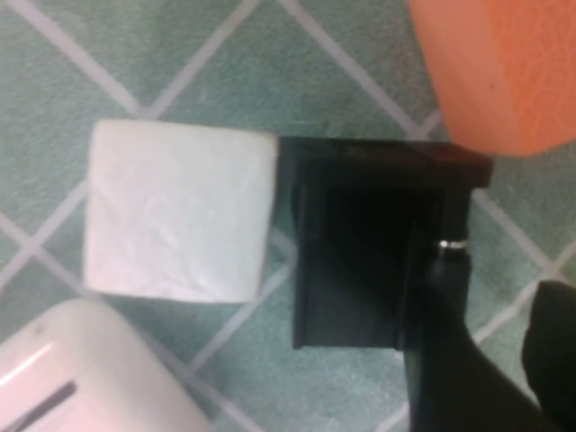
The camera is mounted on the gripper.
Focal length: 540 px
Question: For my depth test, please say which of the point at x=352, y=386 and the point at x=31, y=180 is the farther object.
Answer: the point at x=352, y=386

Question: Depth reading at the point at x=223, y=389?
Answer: 0.124 m

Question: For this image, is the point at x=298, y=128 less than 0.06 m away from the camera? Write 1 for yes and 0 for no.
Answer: 0

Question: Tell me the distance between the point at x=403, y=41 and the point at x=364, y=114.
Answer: 0.016 m

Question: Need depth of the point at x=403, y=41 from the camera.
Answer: 0.110 m

